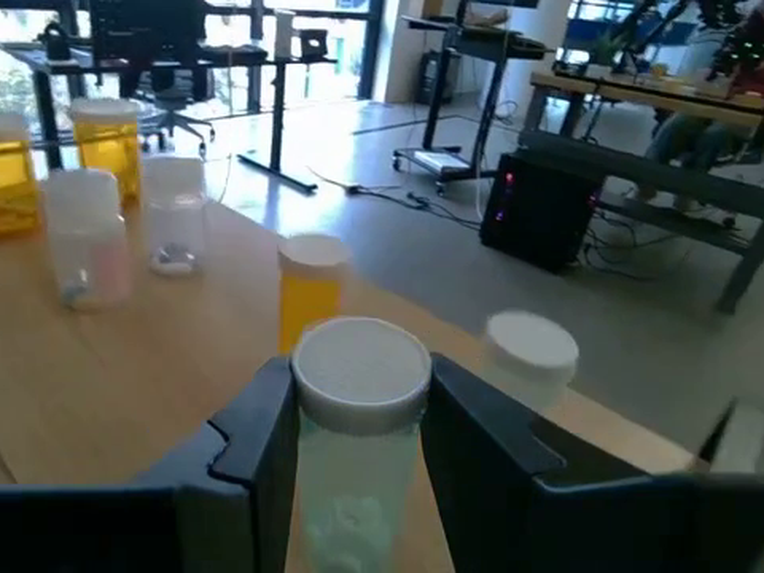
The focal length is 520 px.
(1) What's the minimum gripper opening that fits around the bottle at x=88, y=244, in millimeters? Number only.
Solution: 35
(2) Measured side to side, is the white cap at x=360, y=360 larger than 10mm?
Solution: Yes
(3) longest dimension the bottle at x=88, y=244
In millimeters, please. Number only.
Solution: 64
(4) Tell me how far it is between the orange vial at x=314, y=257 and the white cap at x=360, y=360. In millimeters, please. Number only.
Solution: 97
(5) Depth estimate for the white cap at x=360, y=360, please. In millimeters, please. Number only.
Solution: 96
